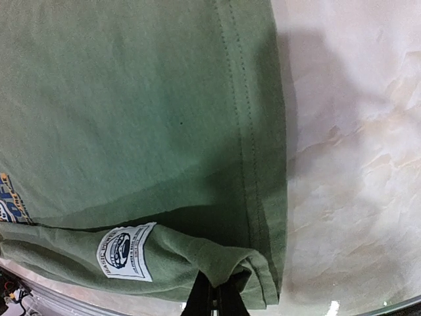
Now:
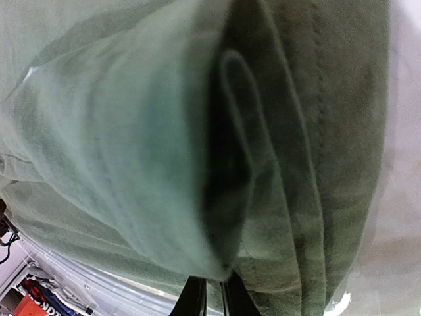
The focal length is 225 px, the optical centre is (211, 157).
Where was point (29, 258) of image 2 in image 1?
[32, 310]
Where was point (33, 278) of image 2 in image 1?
out of view
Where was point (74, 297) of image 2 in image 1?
out of view
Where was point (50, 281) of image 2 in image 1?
out of view
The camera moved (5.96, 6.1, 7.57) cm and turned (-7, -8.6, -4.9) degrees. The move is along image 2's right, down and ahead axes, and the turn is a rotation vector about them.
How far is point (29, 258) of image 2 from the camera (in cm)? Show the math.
Same point in image 1: (32, 310)
Lens distortion: too large to triangulate
Estimated depth ≈ 58.2 cm
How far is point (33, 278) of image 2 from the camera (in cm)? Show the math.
Same point in image 1: out of view, so can't triangulate
Estimated depth ≈ 56.9 cm
